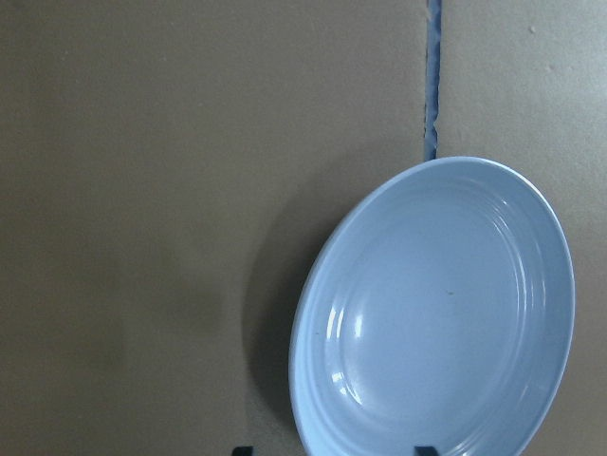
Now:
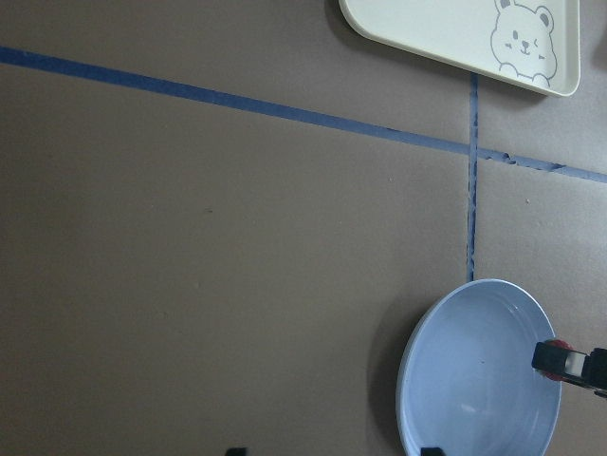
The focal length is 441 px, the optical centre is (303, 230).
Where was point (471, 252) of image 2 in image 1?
[433, 116]
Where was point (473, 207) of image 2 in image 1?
[436, 37]
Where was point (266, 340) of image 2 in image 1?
[20, 286]
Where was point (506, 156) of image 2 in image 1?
out of view
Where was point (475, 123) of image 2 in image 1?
out of view
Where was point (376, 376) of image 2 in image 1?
[260, 329]
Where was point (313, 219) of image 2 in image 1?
[101, 51]
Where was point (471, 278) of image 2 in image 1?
[432, 158]
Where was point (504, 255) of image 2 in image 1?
[489, 120]
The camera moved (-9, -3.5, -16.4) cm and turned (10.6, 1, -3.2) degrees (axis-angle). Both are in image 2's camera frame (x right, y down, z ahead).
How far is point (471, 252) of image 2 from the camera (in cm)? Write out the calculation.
Match in image 1: (433, 116)
Lens distortion: small
Corrected for the turn = (433, 116) rotated by (-10.6, -1, 3.2) degrees = (425, 207)
Shift in x = 425 - 471 = -46 px
Pixels from centre = 425 - 303 = 122 px
Depth = (focal length × move right - pixels from centre × move ahead) / shift = (441 × (-9) - 122 × (-16.4)) / (-46) = (-3969 - (-2000.8)) / (-46) = -1968.2 / (-46) = 42.8 cm
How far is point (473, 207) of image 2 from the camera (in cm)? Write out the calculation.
Match in image 1: (436, 37)
Lens distortion: small
Corrected for the turn = (436, 37) rotated by (-10.6, -1, 3.2) degrees = (428, 135)
Shift in y = 135 - 207 = -72 px
Pixels from centre = 135 - 230 = -95 px
Depth = (focal length × move down - pixels from centre × move ahead) / shift = (441 × (-3.5) - (-95) × (-16.4)) / (-72) = (-1543.5 - 1558) / (-72) = -3101.5 / (-72) = 43.1 cm
